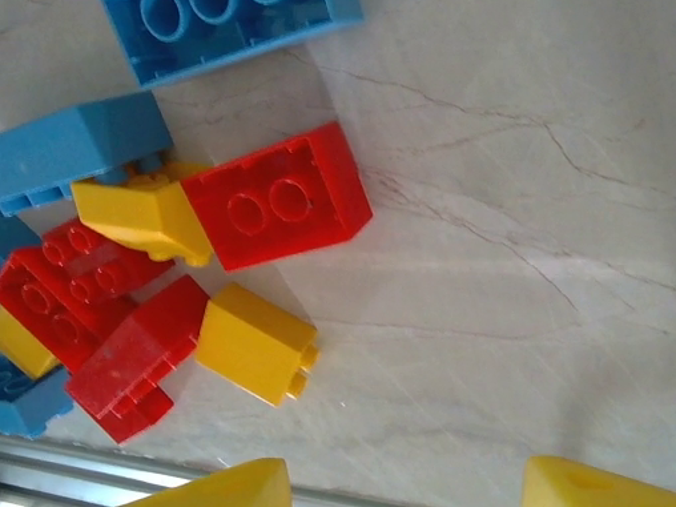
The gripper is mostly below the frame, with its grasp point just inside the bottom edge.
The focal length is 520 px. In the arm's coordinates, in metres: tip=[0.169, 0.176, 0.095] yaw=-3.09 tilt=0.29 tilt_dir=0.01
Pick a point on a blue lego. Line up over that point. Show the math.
Blue lego: pixel (184, 20)
Spot straight below the gripper: (480, 283)
Error right in the picture ≈ -0.075 m
Error up in the picture ≈ 0.077 m
Picture right, in the arm's axes = (cos(yaw), sin(yaw)) = (cos(-3.09), sin(-3.09)) = (-0.999, -0.052)
Picture up, in the arm's axes = (-sin(yaw), cos(yaw)) = (0.052, -0.999)
Move = error right * picture right + error up * picture up = -0.075 * (-0.999, -0.052) + 0.077 * (0.052, -0.999) = (0.079, -0.073) m
Goal = tip + move = (0.169, 0.176) + (0.079, -0.073) = (0.248, 0.103) m
Length of the move = sqrt(0.079^2 + (-0.073)^2) = 0.108 m
Lined up before moving (within 0.02 m)? 0.108 >= 0.02, so no
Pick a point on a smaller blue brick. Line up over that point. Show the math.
Smaller blue brick: pixel (16, 405)
Spot straight below the gripper: (480, 283)
Error right in the picture ≈ -0.198 m
Error up in the picture ≈ -0.071 m
Picture right, in the arm's axes = (cos(yaw), sin(yaw)) = (cos(-3.09), sin(-3.09)) = (-0.999, -0.052)
Picture up, in the arm's axes = (-sin(yaw), cos(yaw)) = (0.052, -0.999)
Move = error right * picture right + error up * picture up = -0.198 * (-0.999, -0.052) + (-0.071) * (0.052, -0.999) = (0.194, 0.081) m
Goal = tip + move = (0.169, 0.176) + (0.194, 0.081) = (0.363, 0.257) m
Length of the move = sqrt(0.194^2 + 0.081^2) = 0.210 m
Lined up before moving (within 0.02 m)? 0.210 >= 0.02, so no
